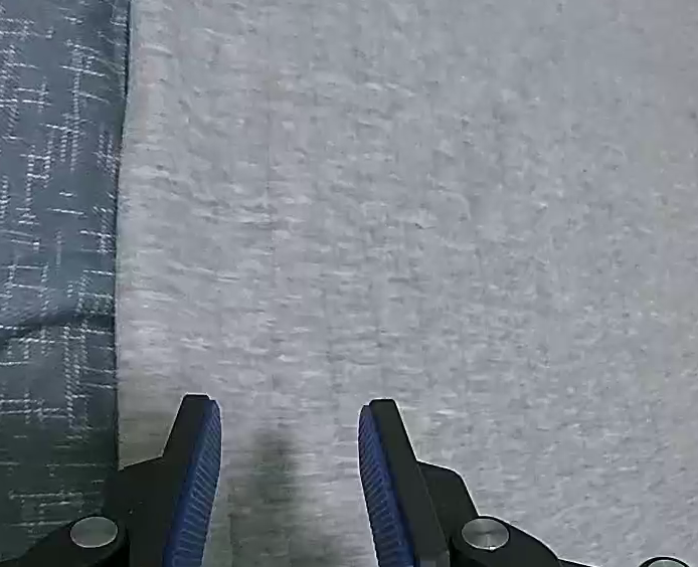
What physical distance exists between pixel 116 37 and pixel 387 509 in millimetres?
178

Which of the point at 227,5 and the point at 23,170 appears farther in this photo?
the point at 227,5

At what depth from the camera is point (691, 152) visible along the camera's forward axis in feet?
1.26

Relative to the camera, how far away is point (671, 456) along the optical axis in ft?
0.93

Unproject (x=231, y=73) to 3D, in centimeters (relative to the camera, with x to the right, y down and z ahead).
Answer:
(-4.0, -7.4, 20.8)

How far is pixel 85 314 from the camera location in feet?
0.55

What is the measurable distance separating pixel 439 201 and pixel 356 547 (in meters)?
0.13

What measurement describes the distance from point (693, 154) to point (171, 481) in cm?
42.0

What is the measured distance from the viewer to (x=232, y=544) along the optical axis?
0.16 meters

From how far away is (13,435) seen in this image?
14.7 centimetres

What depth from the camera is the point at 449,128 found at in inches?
10.26

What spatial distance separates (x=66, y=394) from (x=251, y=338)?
58 mm

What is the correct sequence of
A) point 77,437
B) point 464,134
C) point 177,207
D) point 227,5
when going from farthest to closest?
point 464,134 > point 227,5 > point 177,207 > point 77,437

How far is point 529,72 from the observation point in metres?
0.31

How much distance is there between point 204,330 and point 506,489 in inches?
5.00

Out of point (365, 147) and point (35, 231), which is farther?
point (365, 147)

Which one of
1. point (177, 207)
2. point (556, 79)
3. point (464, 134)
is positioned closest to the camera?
point (177, 207)

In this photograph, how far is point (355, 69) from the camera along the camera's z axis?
241mm

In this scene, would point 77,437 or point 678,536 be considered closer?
point 77,437

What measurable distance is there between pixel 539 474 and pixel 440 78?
0.568ft

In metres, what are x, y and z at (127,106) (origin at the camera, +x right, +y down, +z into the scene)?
(-0.072, -0.058, 0.189)

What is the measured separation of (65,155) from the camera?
6.90 inches

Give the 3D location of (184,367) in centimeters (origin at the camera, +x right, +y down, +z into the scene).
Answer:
(-4.6, 2.4, 17.0)
